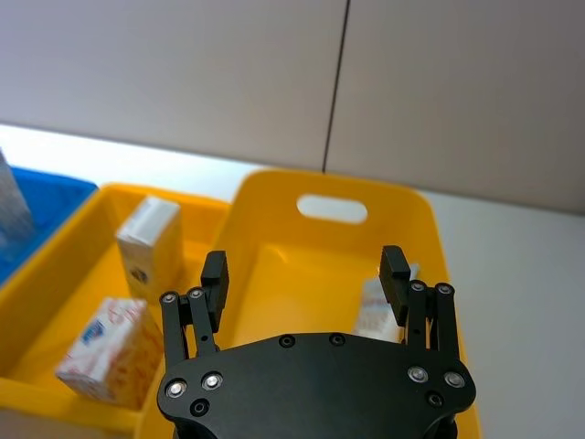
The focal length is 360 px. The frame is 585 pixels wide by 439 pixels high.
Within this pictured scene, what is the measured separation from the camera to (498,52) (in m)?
0.419

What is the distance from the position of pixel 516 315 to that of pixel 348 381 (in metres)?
0.405

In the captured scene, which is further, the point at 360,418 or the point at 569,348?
the point at 569,348

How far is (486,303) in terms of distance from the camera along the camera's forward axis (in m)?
0.429

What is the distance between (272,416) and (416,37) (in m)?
0.447

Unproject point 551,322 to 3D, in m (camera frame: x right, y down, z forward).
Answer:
(0.302, 0.122, 0.417)

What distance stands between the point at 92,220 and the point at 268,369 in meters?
0.372

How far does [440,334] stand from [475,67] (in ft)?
1.345

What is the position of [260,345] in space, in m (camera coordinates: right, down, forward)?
(-0.011, 0.042, 0.118)

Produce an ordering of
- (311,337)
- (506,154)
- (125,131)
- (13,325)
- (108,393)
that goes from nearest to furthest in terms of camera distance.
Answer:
(311,337), (108,393), (13,325), (506,154), (125,131)

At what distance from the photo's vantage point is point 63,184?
0.412 metres

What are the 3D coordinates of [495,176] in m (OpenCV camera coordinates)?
(0.301, -0.062, 0.533)

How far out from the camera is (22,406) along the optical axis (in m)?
0.236

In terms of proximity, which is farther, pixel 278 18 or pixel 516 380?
pixel 278 18

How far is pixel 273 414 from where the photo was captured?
9.8cm

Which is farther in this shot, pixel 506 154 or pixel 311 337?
pixel 506 154

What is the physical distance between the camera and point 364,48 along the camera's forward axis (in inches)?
17.24

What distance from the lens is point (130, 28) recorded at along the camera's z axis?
455mm

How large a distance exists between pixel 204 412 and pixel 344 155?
495mm

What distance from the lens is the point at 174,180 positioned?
0.543m

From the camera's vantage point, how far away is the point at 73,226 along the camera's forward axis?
0.376m

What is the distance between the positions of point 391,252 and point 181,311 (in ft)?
0.328

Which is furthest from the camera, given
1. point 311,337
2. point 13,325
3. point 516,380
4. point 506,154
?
point 506,154
